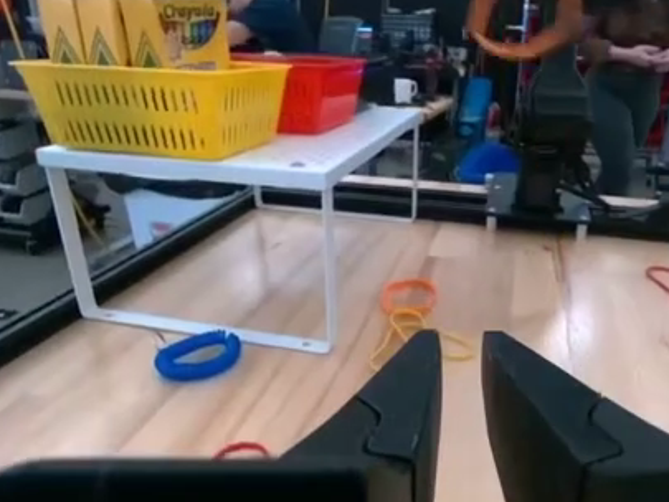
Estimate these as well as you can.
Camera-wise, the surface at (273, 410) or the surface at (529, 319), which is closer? the surface at (273, 410)
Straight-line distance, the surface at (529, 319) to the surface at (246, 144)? 261 mm
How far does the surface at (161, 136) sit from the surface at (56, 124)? 79 mm
